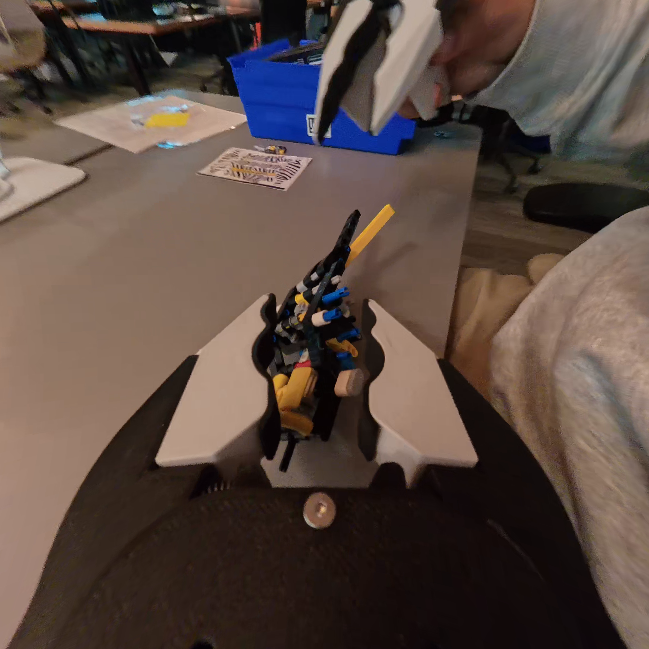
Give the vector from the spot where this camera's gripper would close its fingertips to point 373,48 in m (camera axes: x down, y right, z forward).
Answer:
(-0.184, 0.035, 0.043)

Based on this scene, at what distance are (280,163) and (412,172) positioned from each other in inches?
7.93

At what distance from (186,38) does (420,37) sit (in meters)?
2.634

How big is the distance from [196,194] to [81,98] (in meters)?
4.423

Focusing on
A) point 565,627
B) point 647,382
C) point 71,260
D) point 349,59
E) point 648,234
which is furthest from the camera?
point 71,260

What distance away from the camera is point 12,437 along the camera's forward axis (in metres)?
0.175

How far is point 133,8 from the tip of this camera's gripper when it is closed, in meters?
2.754

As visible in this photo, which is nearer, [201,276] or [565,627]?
[565,627]

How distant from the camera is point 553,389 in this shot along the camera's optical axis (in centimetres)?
14.2

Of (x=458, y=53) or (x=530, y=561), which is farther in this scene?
(x=458, y=53)

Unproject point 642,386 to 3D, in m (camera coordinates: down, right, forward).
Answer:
(0.025, 0.125, 0.107)

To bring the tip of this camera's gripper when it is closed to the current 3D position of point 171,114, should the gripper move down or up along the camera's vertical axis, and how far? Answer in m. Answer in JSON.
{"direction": "up", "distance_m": 0.422}

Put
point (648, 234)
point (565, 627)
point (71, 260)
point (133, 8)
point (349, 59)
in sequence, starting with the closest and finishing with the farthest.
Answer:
point (565, 627), point (648, 234), point (349, 59), point (71, 260), point (133, 8)

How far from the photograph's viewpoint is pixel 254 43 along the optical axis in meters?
2.941

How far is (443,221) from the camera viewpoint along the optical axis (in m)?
0.325

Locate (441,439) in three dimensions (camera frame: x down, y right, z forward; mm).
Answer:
(28, 29, 67)

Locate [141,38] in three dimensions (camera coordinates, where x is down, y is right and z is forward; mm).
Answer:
(-1803, -1155, 1718)

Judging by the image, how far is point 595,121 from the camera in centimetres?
23.7

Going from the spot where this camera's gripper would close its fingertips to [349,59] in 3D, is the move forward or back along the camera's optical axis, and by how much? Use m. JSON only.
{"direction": "forward", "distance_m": 0.031}

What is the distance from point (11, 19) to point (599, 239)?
60.3 cm

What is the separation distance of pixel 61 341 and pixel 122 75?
556.0 centimetres

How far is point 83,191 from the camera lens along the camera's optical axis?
373 mm

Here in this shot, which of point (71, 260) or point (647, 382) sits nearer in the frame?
point (647, 382)

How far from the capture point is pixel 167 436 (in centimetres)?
6.7

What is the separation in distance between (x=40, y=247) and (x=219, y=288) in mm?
221

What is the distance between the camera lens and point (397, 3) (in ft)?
0.614

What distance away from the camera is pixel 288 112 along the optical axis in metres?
0.436
